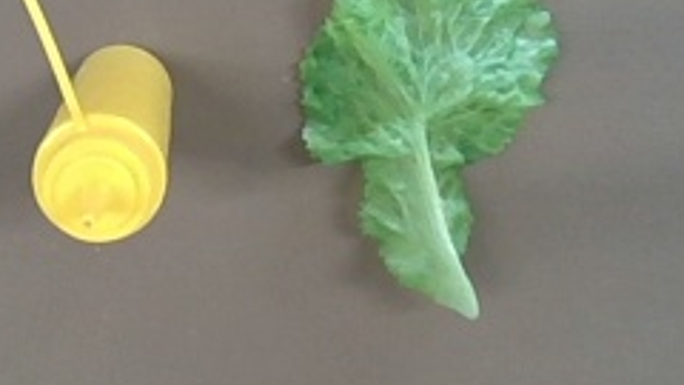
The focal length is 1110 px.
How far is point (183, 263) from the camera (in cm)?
54.8
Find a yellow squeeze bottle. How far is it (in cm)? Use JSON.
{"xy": [98, 169], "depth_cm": 37.5}
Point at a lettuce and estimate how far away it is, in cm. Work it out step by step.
Location: (434, 49)
Edge pixels: (304, 82), (505, 144)
Size in the image = √((505 − 304)² + (144 − 82)²) = 210 px
Physical size ≈ 10.1 cm
Depth = focal length × physical size ÷ size in the image = 1110 × 10.1 ÷ 210 = 53.4 cm
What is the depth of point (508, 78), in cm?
50.9
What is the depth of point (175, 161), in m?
0.535
